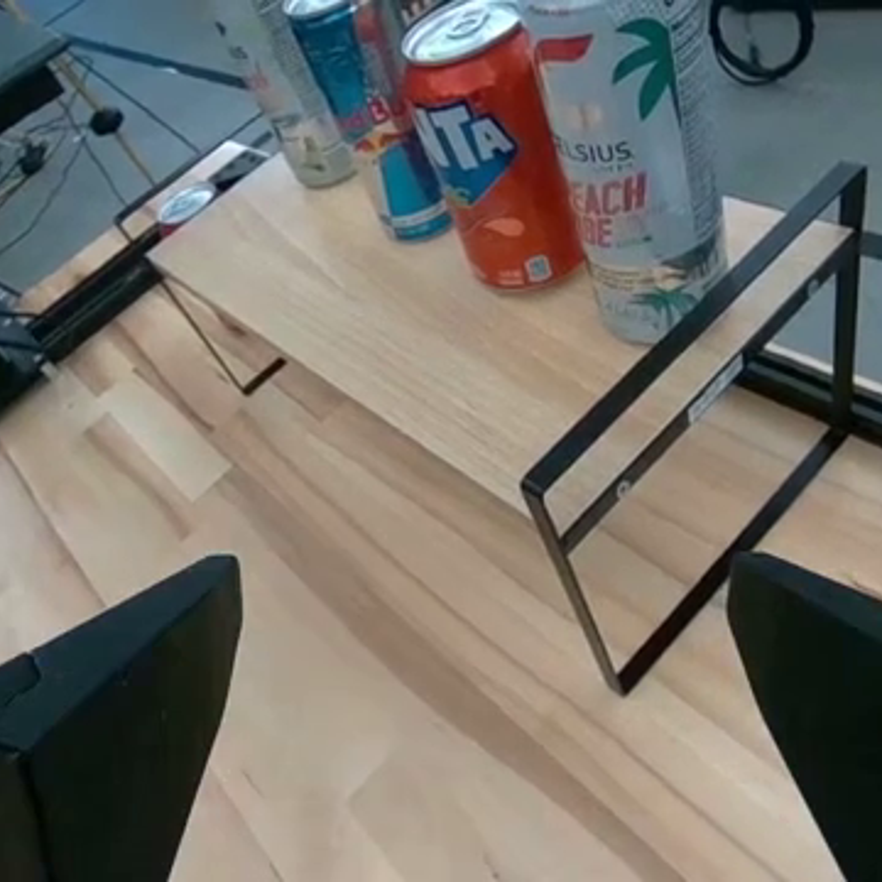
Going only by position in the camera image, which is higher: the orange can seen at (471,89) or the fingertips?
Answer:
The orange can seen at (471,89)
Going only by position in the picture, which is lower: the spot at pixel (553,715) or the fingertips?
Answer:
The spot at pixel (553,715)
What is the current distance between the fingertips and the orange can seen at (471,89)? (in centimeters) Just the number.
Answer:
25.8
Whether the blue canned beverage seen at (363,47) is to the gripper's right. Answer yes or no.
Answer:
No
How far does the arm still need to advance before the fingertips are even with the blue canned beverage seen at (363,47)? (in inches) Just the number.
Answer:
12.6
